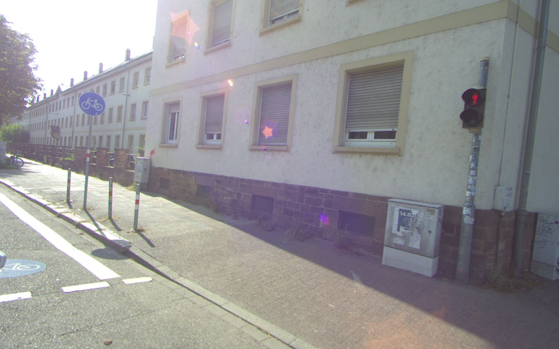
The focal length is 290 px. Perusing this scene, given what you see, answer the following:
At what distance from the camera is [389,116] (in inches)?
221

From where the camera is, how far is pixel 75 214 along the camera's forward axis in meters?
7.02

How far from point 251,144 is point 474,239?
5.44m

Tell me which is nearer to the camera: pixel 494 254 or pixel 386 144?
pixel 494 254

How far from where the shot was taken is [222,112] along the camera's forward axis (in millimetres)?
9298

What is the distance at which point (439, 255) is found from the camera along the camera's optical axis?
4.61 m

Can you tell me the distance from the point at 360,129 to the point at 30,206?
8.57m

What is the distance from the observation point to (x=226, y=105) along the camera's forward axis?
8.86 m

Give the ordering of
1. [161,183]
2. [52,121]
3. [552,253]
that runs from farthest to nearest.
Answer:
[52,121], [161,183], [552,253]

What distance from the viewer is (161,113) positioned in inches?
462

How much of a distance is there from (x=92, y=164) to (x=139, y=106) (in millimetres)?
12622

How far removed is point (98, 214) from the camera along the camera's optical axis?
23.3ft

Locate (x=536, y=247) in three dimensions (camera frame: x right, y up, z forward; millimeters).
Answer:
(4482, -1224, 5066)

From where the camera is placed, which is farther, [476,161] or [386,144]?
[386,144]

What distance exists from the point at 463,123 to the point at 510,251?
2167 mm

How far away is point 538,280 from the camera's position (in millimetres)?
4595

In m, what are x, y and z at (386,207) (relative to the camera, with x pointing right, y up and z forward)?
(1.96, -0.58, 5.37)

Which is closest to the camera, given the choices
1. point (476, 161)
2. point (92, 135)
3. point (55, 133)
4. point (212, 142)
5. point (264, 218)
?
point (476, 161)

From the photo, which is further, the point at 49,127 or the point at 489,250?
the point at 49,127

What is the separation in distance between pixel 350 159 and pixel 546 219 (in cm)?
345

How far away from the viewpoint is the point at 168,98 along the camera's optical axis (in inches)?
451

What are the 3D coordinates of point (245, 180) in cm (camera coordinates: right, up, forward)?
(-92, -17, 803)

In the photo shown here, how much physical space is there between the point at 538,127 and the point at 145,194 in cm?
1130
